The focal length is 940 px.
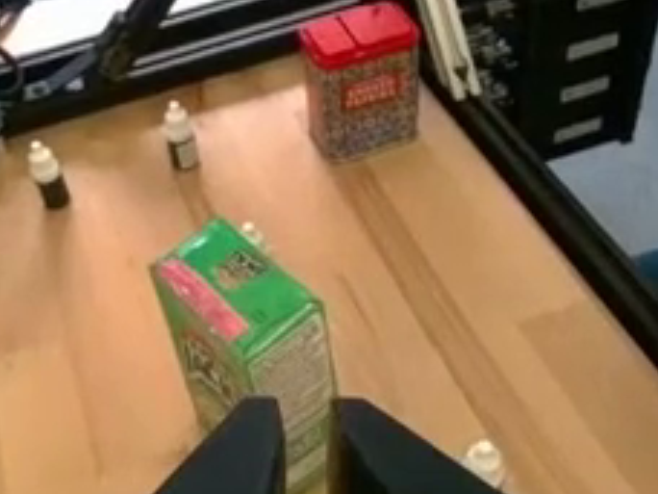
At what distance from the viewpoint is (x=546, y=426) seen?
47.1 centimetres

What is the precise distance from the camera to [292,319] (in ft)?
1.20

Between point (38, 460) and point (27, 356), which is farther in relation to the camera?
point (27, 356)

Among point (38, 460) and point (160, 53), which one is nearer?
point (38, 460)

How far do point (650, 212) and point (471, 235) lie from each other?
1.22 metres

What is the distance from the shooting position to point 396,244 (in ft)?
1.85

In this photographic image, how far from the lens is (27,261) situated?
57.1 centimetres

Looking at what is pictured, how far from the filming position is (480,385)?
1.608 feet

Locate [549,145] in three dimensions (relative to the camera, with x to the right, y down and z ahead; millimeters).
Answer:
(190, -88, 855)

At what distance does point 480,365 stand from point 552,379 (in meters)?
0.04

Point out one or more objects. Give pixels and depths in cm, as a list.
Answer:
- green carton (240, 325): 36.5 cm

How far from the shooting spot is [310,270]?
0.55 metres

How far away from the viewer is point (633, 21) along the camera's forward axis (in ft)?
2.61

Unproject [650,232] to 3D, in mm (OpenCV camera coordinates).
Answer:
(536, -23, 1660)

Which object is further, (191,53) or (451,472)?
(191,53)

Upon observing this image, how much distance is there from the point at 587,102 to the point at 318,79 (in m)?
0.34

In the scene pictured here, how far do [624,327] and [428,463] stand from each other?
45.9 centimetres

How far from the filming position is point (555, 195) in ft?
1.91
